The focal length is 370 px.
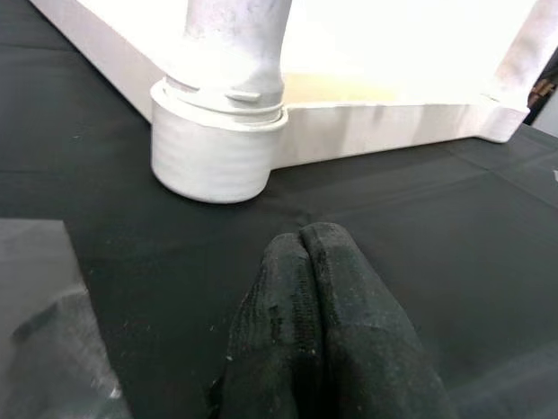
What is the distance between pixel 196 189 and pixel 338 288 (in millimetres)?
98

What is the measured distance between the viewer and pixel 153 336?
4.00 inches

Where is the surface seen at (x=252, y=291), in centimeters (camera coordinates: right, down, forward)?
(-0.5, 1.5, 6.8)

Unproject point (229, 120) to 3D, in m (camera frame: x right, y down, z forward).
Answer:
(-0.020, -0.036, 0.148)

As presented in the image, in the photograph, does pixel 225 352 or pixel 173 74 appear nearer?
pixel 225 352

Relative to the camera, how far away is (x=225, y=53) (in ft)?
0.449

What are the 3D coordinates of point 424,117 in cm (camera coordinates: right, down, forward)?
(11.4, -7.2, 28.6)

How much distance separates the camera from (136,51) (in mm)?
182

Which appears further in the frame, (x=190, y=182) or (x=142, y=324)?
(x=190, y=182)

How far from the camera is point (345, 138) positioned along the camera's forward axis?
0.806 feet

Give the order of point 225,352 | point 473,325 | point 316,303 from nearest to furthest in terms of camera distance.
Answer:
1. point 316,303
2. point 225,352
3. point 473,325

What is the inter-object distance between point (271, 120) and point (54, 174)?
95 mm

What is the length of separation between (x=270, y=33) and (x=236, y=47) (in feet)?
0.045

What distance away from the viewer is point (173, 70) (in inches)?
5.75

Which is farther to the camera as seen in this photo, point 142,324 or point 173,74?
point 173,74

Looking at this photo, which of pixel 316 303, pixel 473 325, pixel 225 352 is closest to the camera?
pixel 316 303

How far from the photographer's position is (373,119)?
0.845 feet

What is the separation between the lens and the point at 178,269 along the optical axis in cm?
12.9

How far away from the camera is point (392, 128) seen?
0.881 ft

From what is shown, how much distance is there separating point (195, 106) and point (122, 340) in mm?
91

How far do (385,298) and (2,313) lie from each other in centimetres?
8.5

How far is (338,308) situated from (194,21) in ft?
0.398

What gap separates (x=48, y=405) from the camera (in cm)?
7.0
